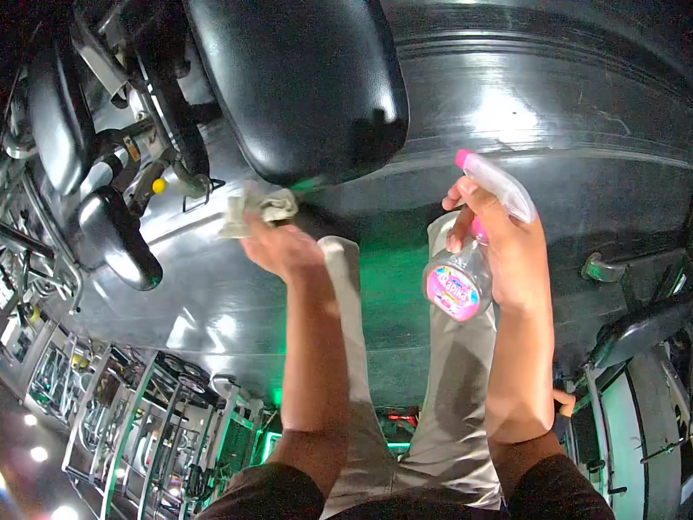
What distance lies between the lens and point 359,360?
600 mm

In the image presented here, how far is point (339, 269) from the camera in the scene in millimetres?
776

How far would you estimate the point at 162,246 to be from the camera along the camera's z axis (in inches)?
45.14

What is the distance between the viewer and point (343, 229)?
92.2 cm

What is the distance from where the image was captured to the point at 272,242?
34.2cm

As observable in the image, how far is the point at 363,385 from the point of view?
1.834 ft

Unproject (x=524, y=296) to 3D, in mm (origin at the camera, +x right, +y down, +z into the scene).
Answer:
(149, 29, 186)

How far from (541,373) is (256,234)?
395mm

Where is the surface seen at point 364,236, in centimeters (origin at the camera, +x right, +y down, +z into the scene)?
(6.3, -8.1, 93.5)

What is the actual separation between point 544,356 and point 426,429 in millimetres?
329

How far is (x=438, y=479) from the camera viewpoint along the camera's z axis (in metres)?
0.34

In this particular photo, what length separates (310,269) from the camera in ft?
1.11

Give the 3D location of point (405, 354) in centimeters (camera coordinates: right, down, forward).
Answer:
(33.8, 53.5, 142.2)

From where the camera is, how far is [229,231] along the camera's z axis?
1.217 ft
